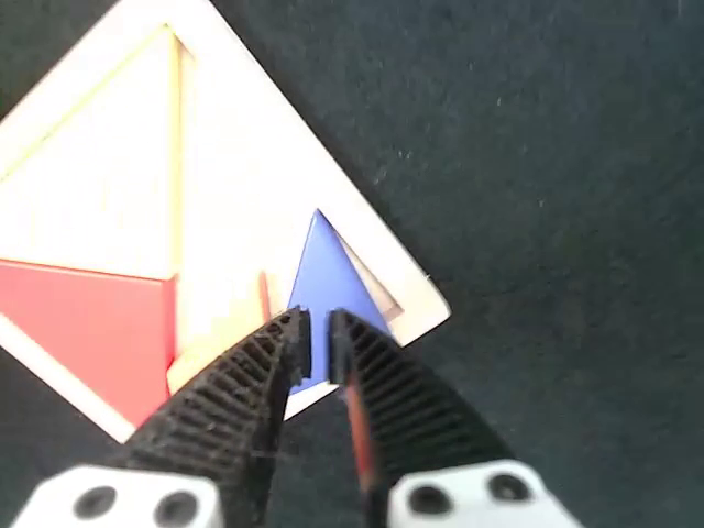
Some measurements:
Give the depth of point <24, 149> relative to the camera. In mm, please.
139 mm

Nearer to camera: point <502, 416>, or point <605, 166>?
point <605, 166>

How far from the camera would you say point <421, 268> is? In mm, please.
159 mm

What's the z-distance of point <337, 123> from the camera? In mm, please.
141 mm

